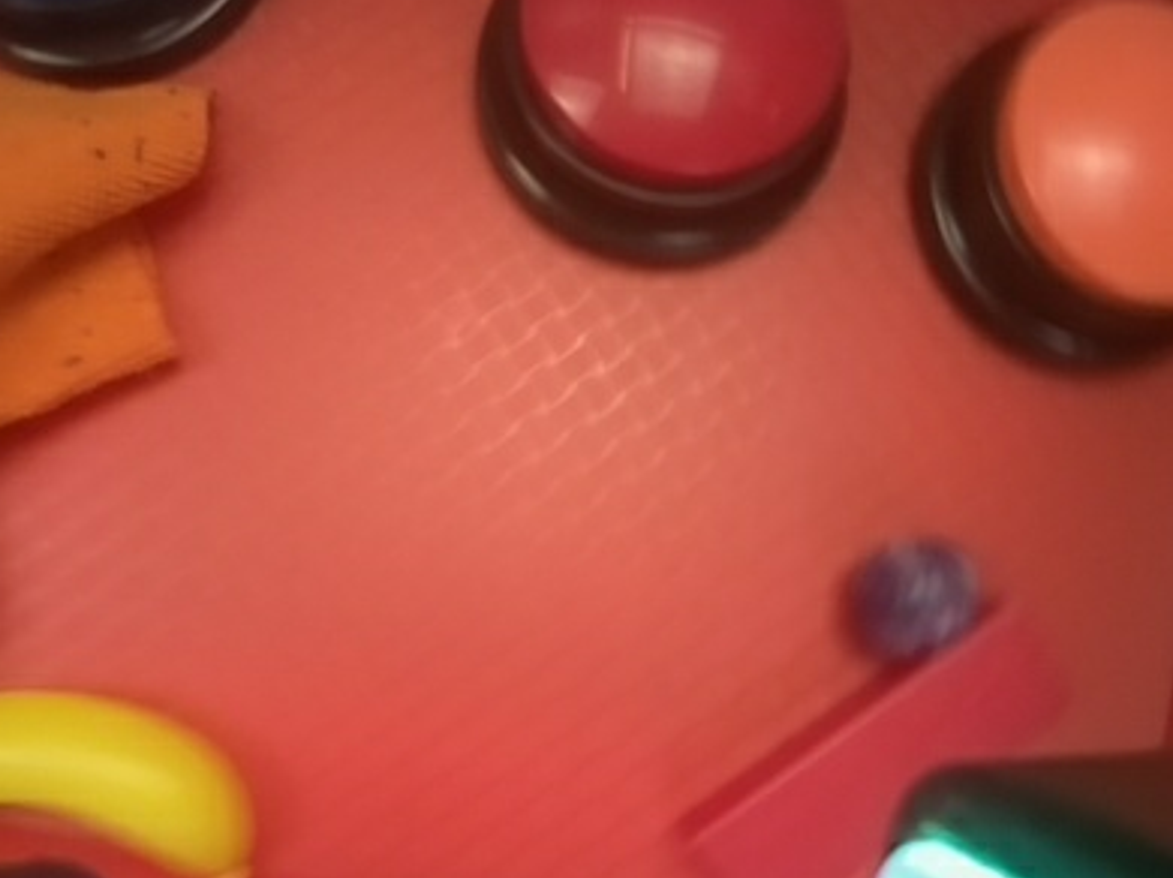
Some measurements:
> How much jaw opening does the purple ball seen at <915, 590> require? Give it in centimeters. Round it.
around 3 cm
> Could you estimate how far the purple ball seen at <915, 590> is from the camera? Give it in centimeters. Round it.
around 21 cm
